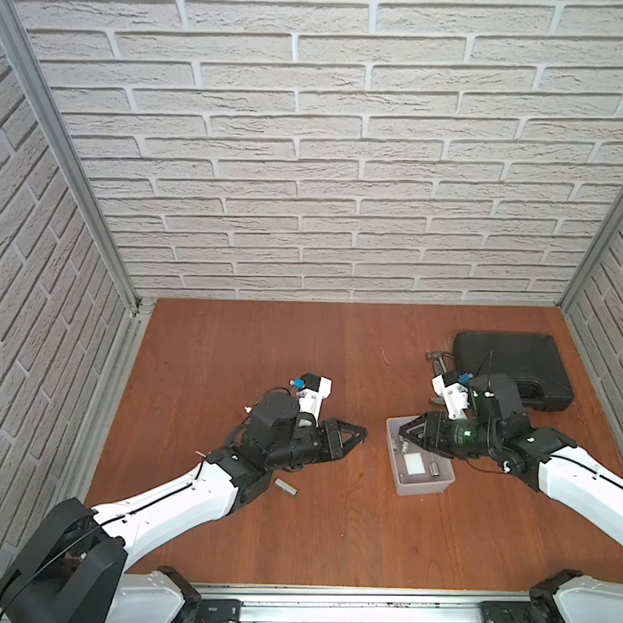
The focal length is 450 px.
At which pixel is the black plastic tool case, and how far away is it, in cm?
(479, 356), 106.7 cm
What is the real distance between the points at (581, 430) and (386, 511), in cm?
48.1
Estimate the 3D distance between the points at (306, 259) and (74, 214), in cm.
53.2
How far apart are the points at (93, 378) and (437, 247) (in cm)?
89.5
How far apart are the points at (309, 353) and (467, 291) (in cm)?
47.8
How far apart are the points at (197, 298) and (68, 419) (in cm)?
44.4
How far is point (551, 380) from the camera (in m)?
1.004
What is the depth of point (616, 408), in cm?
106.2
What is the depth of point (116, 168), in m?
0.973
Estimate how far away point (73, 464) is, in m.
0.988
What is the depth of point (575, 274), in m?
1.178
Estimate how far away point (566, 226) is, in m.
1.083
